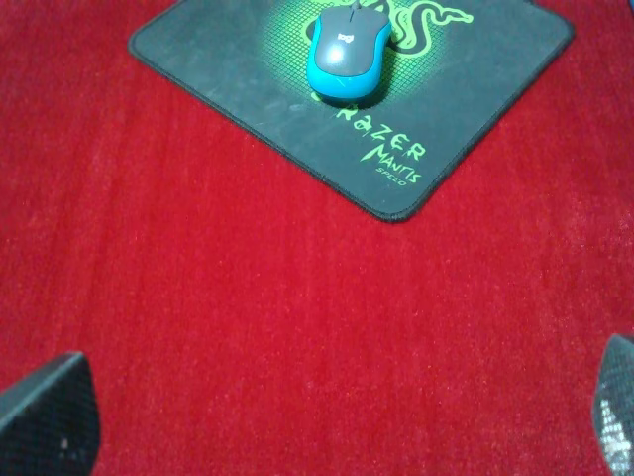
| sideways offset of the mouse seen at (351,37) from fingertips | right by 1.8 cm |
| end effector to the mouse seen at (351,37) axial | 34.9 cm |
